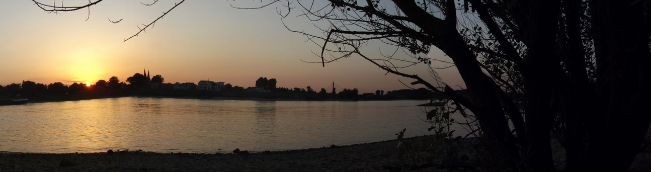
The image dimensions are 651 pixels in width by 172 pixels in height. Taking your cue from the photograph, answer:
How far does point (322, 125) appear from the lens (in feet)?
104

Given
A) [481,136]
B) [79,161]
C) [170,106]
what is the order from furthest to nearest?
[170,106], [79,161], [481,136]

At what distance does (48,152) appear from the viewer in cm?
1612

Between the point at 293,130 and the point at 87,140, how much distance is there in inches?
458

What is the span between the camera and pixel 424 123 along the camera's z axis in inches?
1236

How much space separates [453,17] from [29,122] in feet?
127

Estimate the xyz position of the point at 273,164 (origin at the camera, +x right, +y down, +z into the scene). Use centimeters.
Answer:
(-136, 203, 1166)

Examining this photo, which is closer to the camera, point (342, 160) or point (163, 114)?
point (342, 160)

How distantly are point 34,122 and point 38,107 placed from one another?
35.9 m

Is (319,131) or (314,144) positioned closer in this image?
(314,144)

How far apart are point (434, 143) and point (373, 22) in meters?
1.09

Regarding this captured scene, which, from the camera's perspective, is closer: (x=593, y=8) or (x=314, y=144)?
(x=593, y=8)

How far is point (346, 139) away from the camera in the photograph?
22.4 m

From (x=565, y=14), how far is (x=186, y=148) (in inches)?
651

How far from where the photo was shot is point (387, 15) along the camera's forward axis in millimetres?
3410

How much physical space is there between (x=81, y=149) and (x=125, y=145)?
1.85 m

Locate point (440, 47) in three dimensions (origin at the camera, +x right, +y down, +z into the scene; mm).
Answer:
(824, -282, 3328)

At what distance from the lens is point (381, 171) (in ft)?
31.0

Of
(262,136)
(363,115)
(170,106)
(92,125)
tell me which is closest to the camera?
(262,136)

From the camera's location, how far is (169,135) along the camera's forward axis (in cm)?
2405

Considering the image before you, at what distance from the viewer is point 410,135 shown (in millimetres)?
23160

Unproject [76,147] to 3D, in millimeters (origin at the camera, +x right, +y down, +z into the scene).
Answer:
(-10749, 2665, 18559)

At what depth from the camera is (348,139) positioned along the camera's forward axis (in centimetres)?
2233
